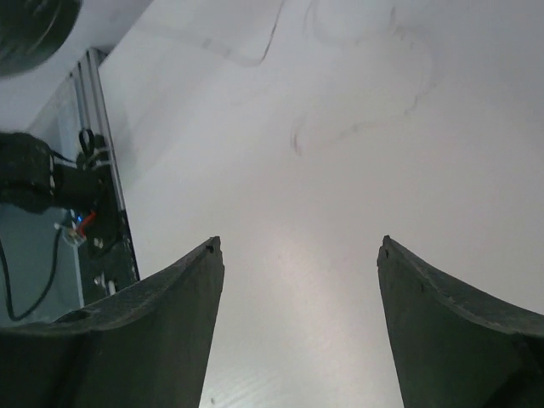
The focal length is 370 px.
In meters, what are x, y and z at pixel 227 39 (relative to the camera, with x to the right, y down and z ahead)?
(-0.056, -0.211, 0.476)

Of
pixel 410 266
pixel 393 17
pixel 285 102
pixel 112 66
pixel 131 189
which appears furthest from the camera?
pixel 112 66

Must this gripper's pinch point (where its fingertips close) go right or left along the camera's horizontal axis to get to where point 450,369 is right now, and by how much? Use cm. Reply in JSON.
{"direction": "right", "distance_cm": 2.6}

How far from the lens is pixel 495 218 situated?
250mm

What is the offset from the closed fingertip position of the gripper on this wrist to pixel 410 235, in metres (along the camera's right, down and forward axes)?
(0.099, 0.009, 0.137)

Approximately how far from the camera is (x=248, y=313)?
370 millimetres

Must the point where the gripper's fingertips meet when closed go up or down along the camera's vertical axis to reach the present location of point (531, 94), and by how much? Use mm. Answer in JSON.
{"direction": "up", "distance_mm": 97}

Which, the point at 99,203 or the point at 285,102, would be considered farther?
the point at 99,203

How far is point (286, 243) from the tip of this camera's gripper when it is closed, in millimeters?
211

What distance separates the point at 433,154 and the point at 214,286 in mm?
226

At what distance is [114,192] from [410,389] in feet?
1.747

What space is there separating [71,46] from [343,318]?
704 millimetres

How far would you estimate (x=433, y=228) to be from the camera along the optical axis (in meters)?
0.276

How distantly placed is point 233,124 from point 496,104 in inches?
10.93

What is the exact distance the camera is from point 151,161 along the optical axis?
525 mm

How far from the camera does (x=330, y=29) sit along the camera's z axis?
377 millimetres

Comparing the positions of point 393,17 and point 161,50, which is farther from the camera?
point 161,50

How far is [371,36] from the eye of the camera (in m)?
0.344

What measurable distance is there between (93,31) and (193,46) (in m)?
0.292

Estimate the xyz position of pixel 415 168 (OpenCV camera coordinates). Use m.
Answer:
(0.119, -0.029, 0.294)

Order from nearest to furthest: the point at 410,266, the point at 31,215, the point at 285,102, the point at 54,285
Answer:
the point at 410,266
the point at 285,102
the point at 54,285
the point at 31,215

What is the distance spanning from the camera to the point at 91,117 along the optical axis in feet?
2.146

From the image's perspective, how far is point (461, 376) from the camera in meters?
0.070

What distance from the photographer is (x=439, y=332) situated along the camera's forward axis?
82mm

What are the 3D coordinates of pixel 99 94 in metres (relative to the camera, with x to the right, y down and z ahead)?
(-0.297, -0.189, 0.658)

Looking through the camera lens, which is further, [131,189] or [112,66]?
[112,66]

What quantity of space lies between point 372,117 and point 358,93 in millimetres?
31
